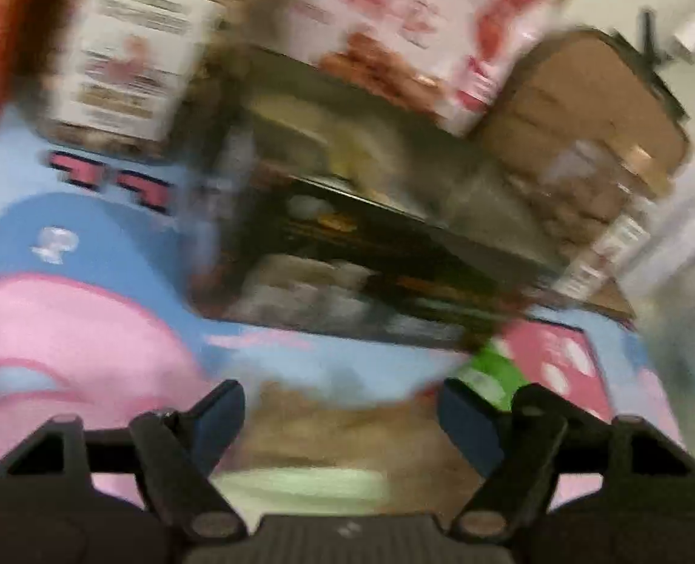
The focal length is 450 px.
<question>Along the viewing direction, how far away is the pink-white snack bag at (398, 19)?</question>
<answer>About 0.242 metres</answer>
<question>At what distance from the camera does the pale green packet at (301, 483) appear?</question>
<answer>About 0.162 metres</answer>
<question>Roughly how much farther back than the cartoon blanket at (34, 328) is the brown cushion at (592, 110)?</question>
<answer>About 0.261 metres</answer>
<question>How far back from the lens is the black snack box at (368, 255)?</question>
<answer>About 0.181 metres</answer>
<question>Checking: how far is the black snack box at (368, 255) from the cartoon blanket at (34, 328)?</question>
<answer>About 0.135 metres</answer>
<question>how far away is the gold-lidded nut jar at (137, 49) from the camera in this shot</question>
<answer>About 0.173 metres</answer>
<question>how far away is the pink-white snack bag at (398, 19) from the brown cushion at (592, 110)</question>
<answer>About 0.278 metres</answer>
